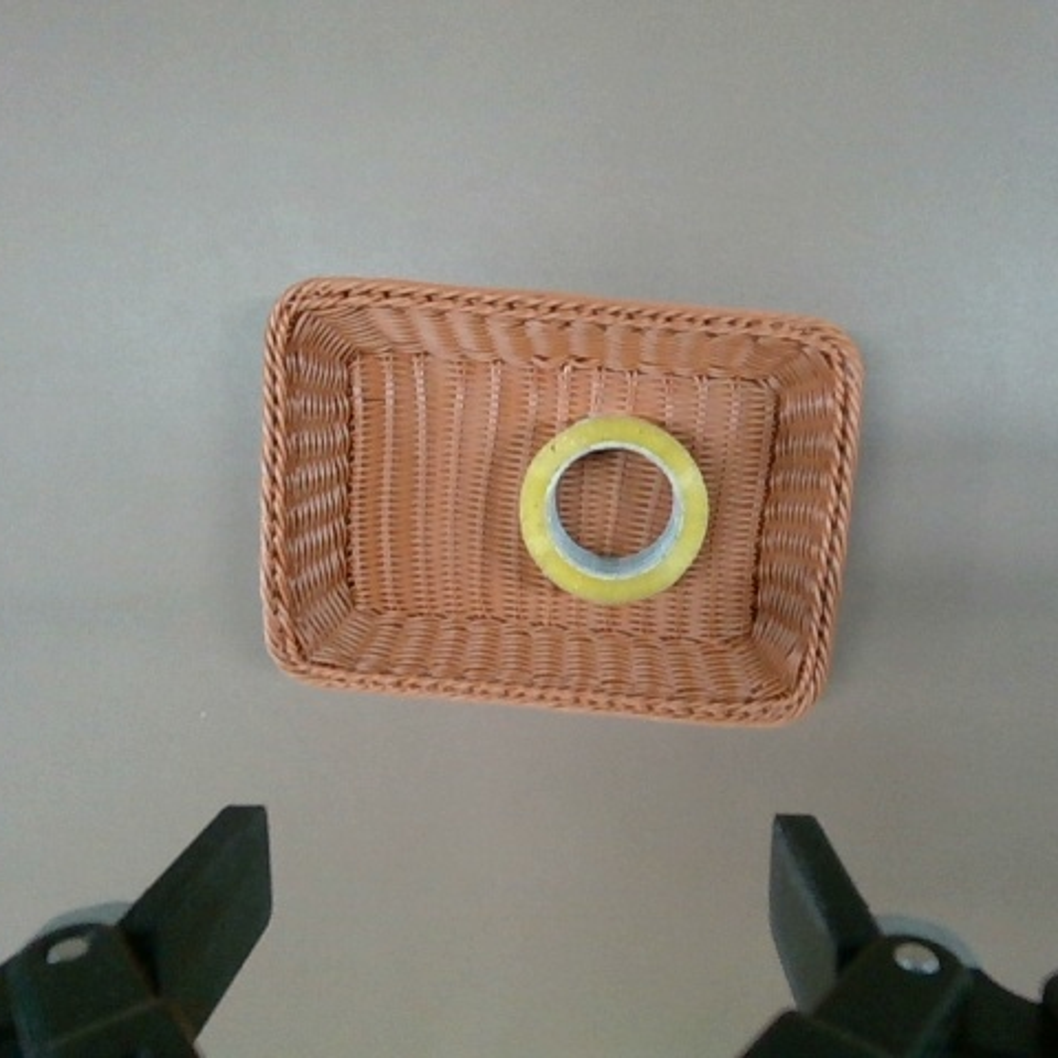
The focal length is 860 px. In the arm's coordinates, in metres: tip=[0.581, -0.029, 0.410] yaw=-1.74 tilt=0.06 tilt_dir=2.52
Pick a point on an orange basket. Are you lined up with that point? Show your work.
Orange basket: at (415, 397)
Where the gripper would land: (575, 556)
Offset right in the image ≈ -0.102 m
Offset up in the image ≈ 0.098 m
Image right, in the arm's axes = (cos(yaw), sin(yaw)) = (cos(-1.74), sin(-1.74)) = (-0.168, -0.986)
Image up, in the arm's axes = (-sin(yaw), cos(yaw)) = (0.986, -0.168)
Move = offset right · image right + offset up · image up = -0.102 · (-0.168, -0.986) + 0.098 · (0.986, -0.168) = (0.114, 0.084) m
Target = tip + move = (0.581, -0.029) + (0.114, 0.084) = (0.695, 0.055) m
Distance to move = √(0.114² + 0.084²) = 0.142 m
Lined up (within 0.02 m)? 0.142 ≥ 0.02, so no
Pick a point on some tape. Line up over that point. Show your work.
Tape: at (600, 578)
Where the gripper would land: (575, 556)
Offset right in the image ≈ 0.015 m
Offset up in the image ≈ -0.013 m
Image right, in the arm's axes = (cos(yaw), sin(yaw)) = (cos(-1.74), sin(-1.74)) = (-0.168, -0.986)
Image up, in the arm's axes = (-sin(yaw), cos(yaw)) = (0.986, -0.168)
Move = offset right · image right + offset up · image up = 0.015 · (-0.168, -0.986) + (-0.013) · (0.986, -0.168) = (-0.015, -0.013) m
Target = tip + move = (0.581, -0.029) + (-0.015, -0.013) = (0.566, -0.042) m
Distance to move = √((-0.015)² + (-0.013)²) = 0.01985 m
Already lined up (within 0.02 m)? 0.01985 < 0.02, so yes
